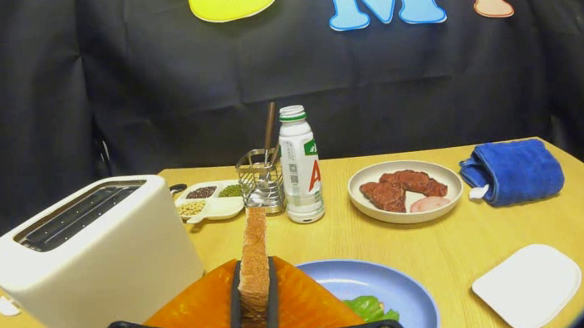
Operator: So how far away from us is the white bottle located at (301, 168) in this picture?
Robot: 404 mm.
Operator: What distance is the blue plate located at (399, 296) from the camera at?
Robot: 250 mm.
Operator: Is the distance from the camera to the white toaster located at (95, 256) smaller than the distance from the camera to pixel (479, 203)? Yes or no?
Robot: Yes.
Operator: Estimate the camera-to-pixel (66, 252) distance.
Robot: 129 mm.
